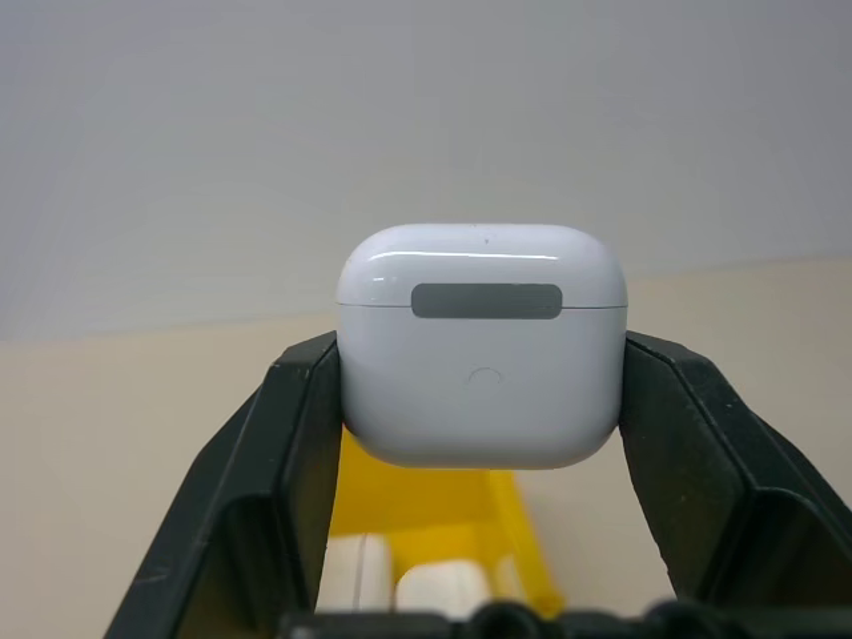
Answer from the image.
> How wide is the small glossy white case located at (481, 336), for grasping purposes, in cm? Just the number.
4.7
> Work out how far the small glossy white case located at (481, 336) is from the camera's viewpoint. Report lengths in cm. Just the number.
8.6
